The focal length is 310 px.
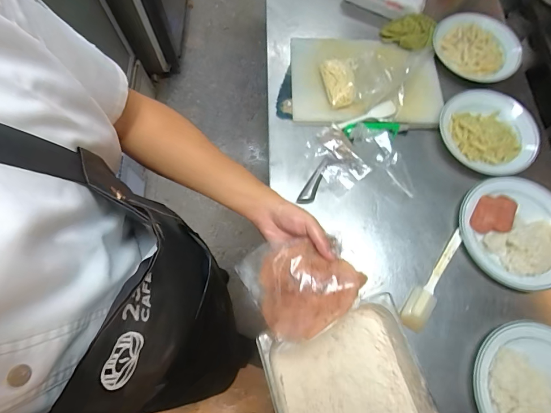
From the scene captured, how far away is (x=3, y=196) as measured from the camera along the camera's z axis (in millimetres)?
181

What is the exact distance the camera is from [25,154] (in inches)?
7.90

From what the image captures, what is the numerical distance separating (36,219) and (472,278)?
30.05 inches

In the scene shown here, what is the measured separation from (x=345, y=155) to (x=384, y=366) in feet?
1.439

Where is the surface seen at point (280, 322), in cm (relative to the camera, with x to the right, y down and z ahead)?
(0.7, 16.9, 45.5)

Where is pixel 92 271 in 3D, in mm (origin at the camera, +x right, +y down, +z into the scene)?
(-141, 50, 241)

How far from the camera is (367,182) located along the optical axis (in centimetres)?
70.7

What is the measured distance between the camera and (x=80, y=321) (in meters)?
0.225

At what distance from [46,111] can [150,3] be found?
1.533m

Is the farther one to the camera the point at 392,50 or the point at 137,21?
the point at 137,21

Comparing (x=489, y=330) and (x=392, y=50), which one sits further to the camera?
(x=392, y=50)

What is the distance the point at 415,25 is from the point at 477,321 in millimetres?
734

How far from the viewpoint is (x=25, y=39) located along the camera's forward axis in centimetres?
21.5

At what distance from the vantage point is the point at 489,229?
681 mm

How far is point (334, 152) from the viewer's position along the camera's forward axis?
0.714 meters

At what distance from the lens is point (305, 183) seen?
0.740m

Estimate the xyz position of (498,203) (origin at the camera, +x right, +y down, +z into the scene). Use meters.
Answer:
(0.494, -0.006, 0.696)

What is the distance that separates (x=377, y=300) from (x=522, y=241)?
35.1 cm

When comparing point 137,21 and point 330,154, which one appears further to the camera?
point 137,21

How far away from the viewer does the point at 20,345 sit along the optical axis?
0.603 ft

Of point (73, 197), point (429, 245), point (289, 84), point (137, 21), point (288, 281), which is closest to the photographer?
point (73, 197)

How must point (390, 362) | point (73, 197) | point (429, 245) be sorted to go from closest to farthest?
point (73, 197) → point (390, 362) → point (429, 245)

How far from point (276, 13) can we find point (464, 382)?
1.041m
